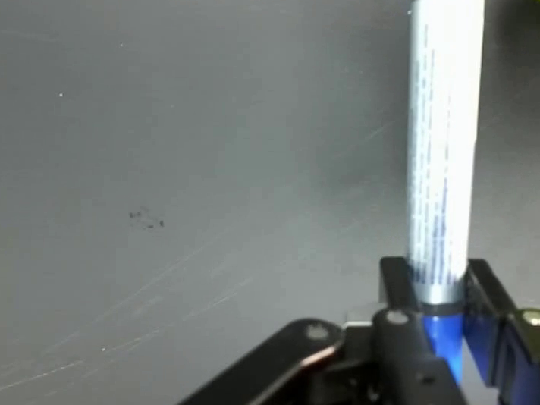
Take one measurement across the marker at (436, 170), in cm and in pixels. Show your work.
Real size ~ 1.7 cm
Edges: (408, 169), (471, 173)
Apparent size = sqrt((471 - 408)**2 + (173 - 169)**2) = 63 px
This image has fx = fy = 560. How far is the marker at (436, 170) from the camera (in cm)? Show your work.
Depth = focal length * real size / apparent size = 560 * 1.7 / 63 = 15.1 cm
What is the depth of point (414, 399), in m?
0.093
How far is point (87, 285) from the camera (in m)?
0.321
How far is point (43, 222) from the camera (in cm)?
31.3
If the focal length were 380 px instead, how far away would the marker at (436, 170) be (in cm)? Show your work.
Depth = focal length * real size / apparent size = 380 * 1.7 / 63 = 10.3 cm
